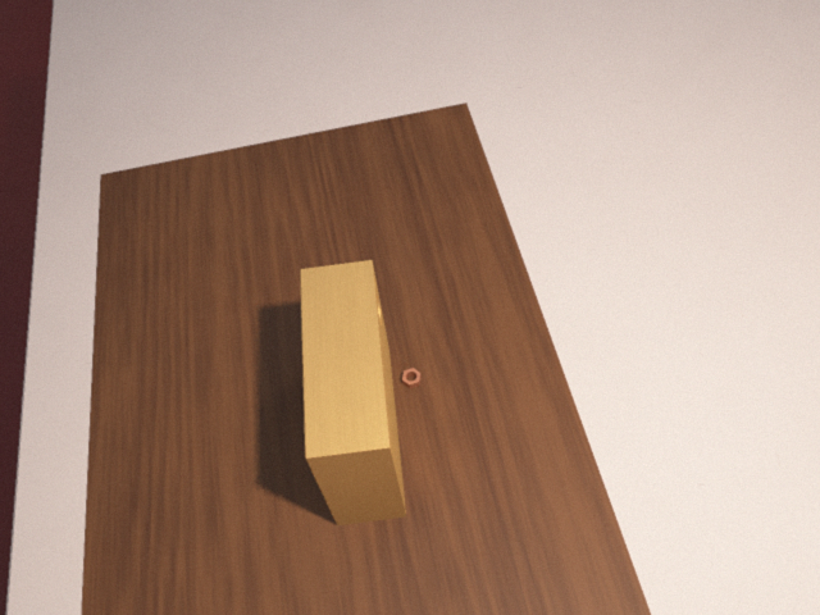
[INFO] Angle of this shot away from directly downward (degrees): 34°
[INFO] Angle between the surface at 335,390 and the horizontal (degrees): 0°
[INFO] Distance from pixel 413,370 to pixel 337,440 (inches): 5 inches
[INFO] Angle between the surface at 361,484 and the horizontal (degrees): 90°
